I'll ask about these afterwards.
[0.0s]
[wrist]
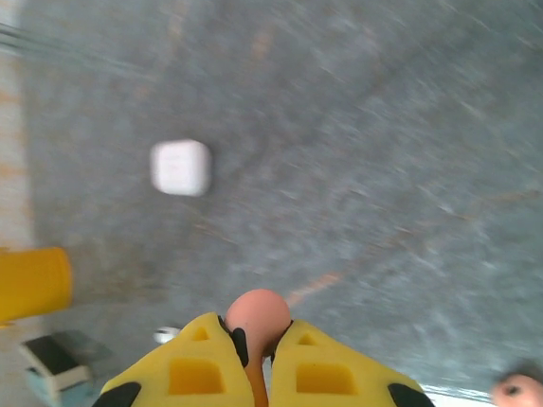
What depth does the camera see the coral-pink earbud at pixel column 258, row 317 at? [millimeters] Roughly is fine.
Along the camera's viewing axis, the coral-pink earbud at pixel column 258, row 317 is 84 mm out.

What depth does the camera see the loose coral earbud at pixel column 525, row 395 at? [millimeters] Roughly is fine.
The loose coral earbud at pixel column 525, row 395 is at a depth of 157 mm.

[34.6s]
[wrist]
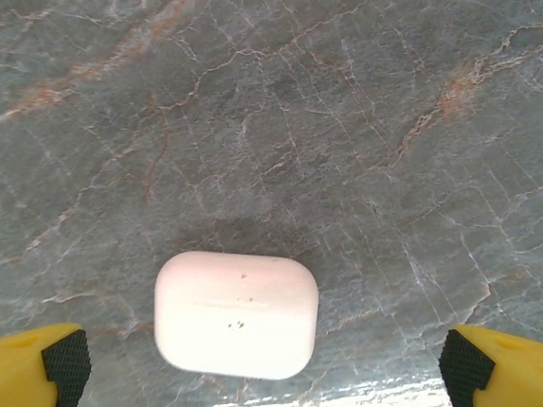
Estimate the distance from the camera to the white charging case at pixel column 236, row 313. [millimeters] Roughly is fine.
In this image, the depth of the white charging case at pixel column 236, row 313 is roughly 128 mm.

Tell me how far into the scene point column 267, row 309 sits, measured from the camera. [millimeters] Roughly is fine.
In this image, the depth of point column 267, row 309 is roughly 128 mm.

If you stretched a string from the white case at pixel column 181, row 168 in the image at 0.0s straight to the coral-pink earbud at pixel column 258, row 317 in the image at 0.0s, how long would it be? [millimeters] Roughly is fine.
The distance separating the white case at pixel column 181, row 168 in the image at 0.0s and the coral-pink earbud at pixel column 258, row 317 in the image at 0.0s is roughly 228 mm.

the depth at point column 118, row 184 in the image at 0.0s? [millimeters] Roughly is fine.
Point column 118, row 184 in the image at 0.0s is at a depth of 402 mm.

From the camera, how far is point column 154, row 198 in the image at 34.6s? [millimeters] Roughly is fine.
The picture puts point column 154, row 198 in the image at 34.6s at a depth of 148 mm.

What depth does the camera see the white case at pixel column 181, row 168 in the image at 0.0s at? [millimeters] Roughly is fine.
Measured from the camera, the white case at pixel column 181, row 168 in the image at 0.0s is 295 mm away.

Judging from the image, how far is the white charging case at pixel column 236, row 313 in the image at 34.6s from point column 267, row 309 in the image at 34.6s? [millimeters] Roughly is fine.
The distance separating the white charging case at pixel column 236, row 313 in the image at 34.6s and point column 267, row 309 in the image at 34.6s is roughly 11 mm.

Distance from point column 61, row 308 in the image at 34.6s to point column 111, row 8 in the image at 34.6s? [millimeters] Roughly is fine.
A string stretched from point column 111, row 8 in the image at 34.6s to point column 61, row 308 in the image at 34.6s would measure 125 mm.

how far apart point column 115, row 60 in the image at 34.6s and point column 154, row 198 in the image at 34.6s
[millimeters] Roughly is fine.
The real-world distance between point column 115, row 60 in the image at 34.6s and point column 154, row 198 in the image at 34.6s is approximately 58 mm.

